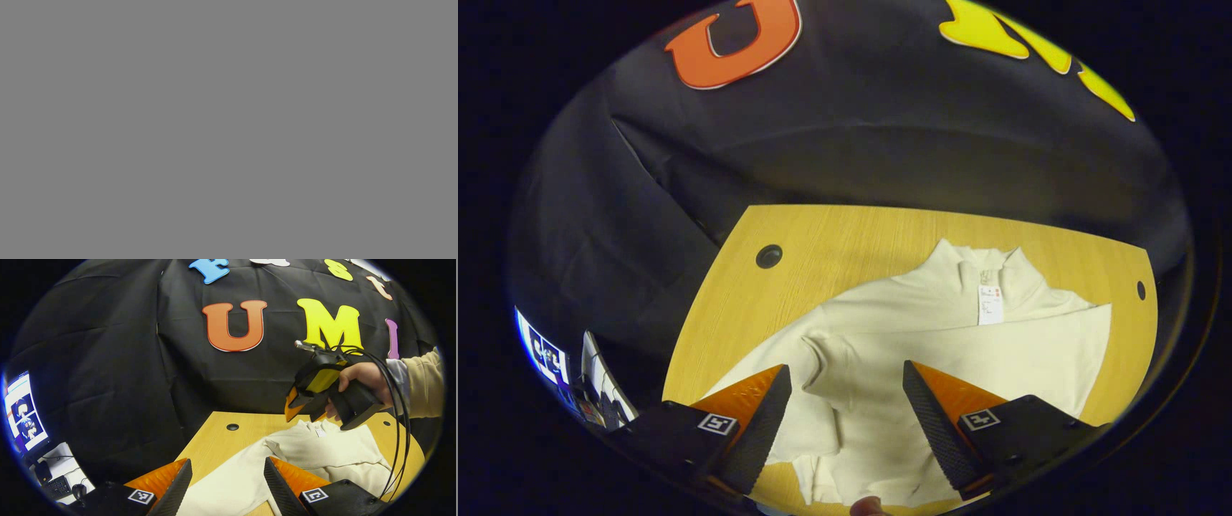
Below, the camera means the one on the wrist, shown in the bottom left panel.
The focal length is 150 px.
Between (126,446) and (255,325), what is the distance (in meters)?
0.93

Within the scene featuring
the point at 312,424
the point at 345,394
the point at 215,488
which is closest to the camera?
the point at 345,394

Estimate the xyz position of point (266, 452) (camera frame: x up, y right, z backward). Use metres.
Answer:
(-0.221, 0.117, -0.397)

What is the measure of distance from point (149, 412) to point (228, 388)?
0.44 m

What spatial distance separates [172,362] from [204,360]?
0.638ft

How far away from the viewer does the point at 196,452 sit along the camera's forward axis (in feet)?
1.49

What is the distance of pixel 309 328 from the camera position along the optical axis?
1.715 feet

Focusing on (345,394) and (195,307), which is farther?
(195,307)

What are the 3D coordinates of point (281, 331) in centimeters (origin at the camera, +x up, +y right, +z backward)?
(28.5, 23.3, -57.6)

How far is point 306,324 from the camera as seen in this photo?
1.729ft

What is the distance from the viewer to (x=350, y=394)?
165 mm

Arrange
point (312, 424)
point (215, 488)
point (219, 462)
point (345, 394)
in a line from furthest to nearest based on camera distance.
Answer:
1. point (312, 424)
2. point (219, 462)
3. point (215, 488)
4. point (345, 394)

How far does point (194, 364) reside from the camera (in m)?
0.71

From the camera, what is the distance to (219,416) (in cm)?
72.7

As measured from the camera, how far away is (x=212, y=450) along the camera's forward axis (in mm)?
463

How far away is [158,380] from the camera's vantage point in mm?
728

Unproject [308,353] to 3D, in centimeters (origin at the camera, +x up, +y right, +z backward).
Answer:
(17.3, 34.6, -55.9)

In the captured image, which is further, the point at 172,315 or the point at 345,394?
the point at 172,315

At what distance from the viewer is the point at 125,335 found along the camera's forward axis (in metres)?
0.55

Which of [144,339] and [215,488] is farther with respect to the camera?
[144,339]

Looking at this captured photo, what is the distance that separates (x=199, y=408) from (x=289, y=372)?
0.52m

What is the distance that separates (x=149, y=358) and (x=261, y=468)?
737mm

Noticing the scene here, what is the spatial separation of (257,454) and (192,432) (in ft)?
1.87
